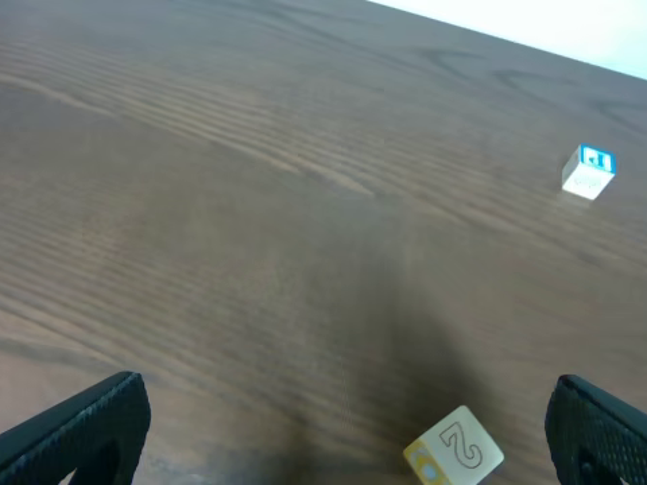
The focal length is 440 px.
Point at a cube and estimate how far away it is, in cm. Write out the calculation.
Pixel: (591, 166)
Edge pixels: (581, 194), (597, 149)
Size in the image = √((597 - 581)² + (194 - 149)²) = 48 px
Physical size ≈ 4.0 cm
Distance = focal length · physical size / size in the image = 440 · 4.0 / 48 = 36.7 cm
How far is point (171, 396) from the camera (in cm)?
22.4
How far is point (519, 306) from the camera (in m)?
0.29
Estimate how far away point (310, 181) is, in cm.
33.8
